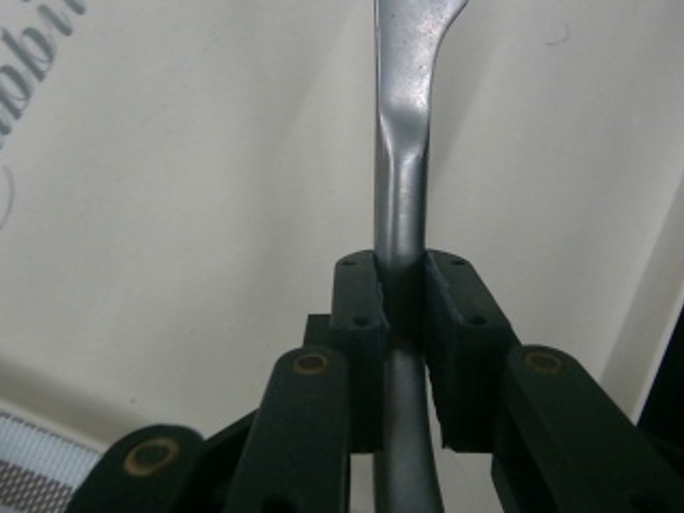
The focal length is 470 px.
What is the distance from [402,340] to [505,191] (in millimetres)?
89

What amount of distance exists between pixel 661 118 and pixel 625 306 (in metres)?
0.070

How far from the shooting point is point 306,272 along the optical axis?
0.485ft

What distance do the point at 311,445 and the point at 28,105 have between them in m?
0.146

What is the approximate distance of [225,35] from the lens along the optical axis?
150 mm

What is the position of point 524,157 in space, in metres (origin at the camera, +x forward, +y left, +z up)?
(0.157, -0.063, 0.034)

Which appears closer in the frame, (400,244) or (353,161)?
(400,244)

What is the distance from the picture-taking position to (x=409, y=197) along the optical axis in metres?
0.096

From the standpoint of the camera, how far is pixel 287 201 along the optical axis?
0.488ft

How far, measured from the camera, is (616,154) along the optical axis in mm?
159

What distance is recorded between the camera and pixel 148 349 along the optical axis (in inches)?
5.57

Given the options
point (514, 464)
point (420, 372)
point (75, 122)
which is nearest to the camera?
point (514, 464)

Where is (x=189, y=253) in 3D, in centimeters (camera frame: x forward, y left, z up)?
(14.5, 4.7, 0.1)

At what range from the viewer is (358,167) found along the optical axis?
0.151 m

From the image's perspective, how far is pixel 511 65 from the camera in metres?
0.158

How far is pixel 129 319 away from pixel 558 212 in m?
0.143

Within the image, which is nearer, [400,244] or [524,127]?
[400,244]

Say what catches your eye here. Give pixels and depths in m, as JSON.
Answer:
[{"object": "wooden tray", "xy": [176, 214], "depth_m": 0.145}]
